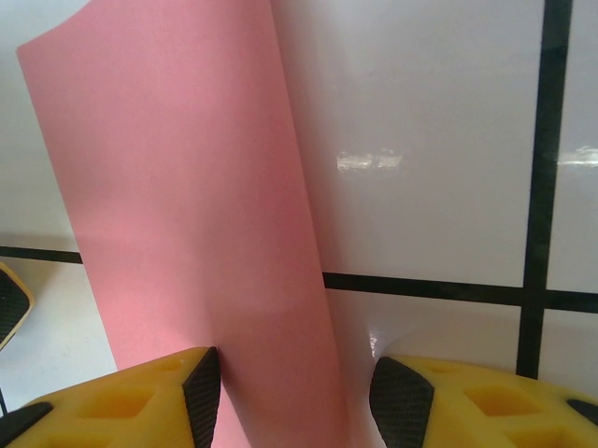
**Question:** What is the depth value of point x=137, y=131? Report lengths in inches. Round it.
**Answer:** Approximately 3in.

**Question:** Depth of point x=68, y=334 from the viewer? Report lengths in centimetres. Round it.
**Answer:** Its depth is about 12cm.

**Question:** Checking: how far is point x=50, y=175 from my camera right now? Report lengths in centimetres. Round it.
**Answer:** Looks like 11cm.

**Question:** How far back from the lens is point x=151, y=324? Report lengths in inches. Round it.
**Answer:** Its depth is about 4in.

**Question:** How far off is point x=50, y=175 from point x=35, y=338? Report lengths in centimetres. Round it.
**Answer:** Somewhere around 6cm.

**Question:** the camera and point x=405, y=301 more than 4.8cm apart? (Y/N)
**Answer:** Y

